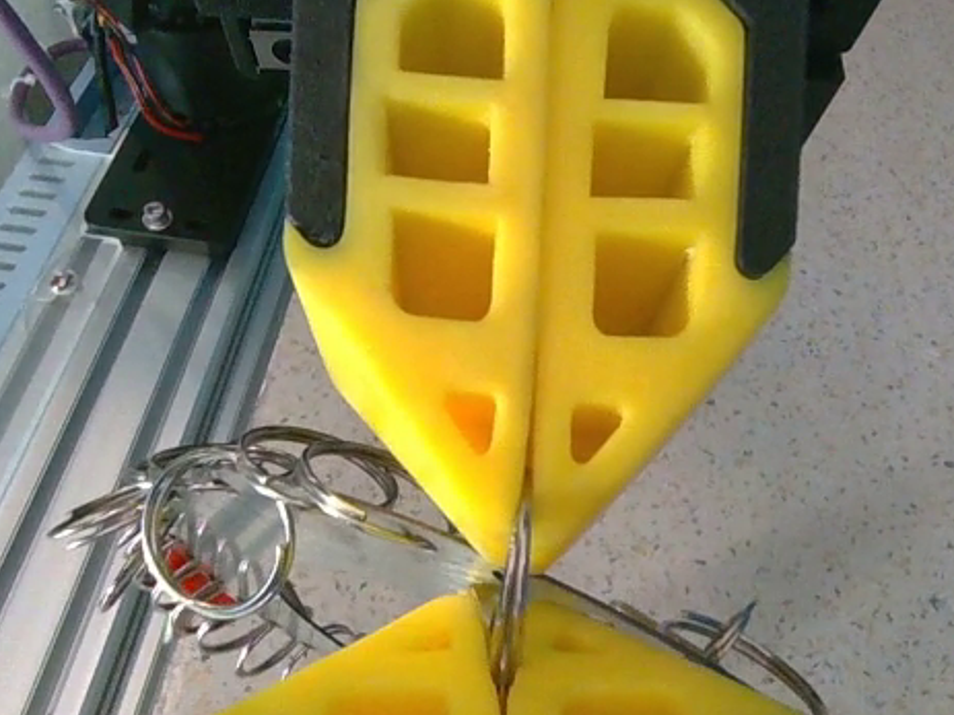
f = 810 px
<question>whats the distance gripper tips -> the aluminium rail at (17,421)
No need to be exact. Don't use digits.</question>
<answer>Thirty centimetres.</answer>
